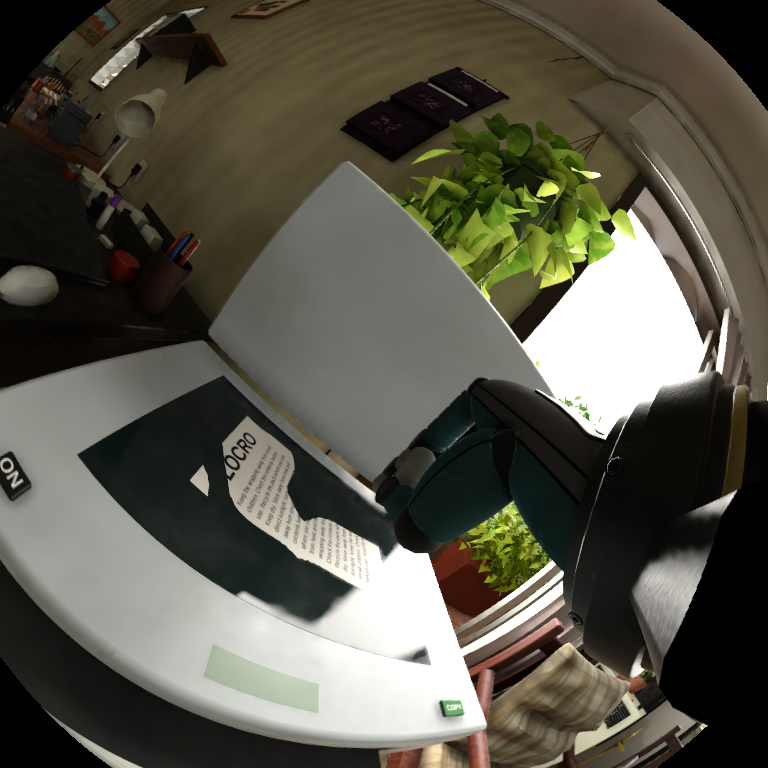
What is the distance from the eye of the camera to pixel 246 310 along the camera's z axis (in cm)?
31.3

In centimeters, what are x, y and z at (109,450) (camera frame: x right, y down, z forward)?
(-17.6, 4.3, 11.7)

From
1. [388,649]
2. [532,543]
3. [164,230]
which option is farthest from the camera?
[532,543]

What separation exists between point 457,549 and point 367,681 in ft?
7.00

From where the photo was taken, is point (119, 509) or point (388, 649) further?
point (388, 649)

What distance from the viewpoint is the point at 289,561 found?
0.599 feet

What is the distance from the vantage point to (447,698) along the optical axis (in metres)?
0.13

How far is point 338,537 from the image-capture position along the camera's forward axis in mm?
257

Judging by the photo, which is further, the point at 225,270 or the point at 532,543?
the point at 532,543

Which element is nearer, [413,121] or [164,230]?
[164,230]

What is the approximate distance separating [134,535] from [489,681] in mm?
929

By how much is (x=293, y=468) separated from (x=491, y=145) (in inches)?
27.28

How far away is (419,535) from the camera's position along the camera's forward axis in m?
0.08

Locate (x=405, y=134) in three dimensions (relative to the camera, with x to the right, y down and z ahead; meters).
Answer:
(0.055, -0.639, 0.528)

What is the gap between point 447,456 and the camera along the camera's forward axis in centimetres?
8.0

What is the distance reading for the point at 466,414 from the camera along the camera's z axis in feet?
0.39

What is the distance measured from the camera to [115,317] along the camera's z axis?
0.904 ft

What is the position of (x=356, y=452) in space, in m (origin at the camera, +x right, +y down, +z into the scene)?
(-0.038, 0.094, 0.381)

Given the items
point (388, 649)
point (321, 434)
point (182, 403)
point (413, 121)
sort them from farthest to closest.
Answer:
point (413, 121)
point (321, 434)
point (182, 403)
point (388, 649)

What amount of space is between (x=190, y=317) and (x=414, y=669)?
2.225 feet

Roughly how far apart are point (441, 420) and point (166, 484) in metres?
0.18

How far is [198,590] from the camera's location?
4.15 inches

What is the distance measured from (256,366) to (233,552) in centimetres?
24.5
